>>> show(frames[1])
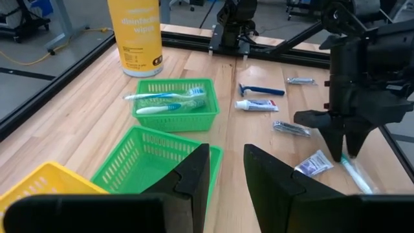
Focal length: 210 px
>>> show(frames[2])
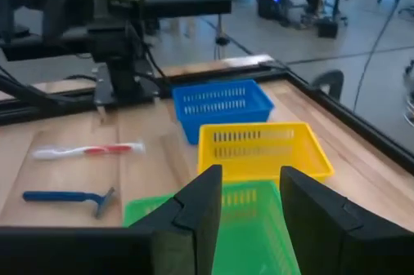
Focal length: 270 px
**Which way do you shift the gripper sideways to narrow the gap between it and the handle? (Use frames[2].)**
left

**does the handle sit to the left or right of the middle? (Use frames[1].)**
right

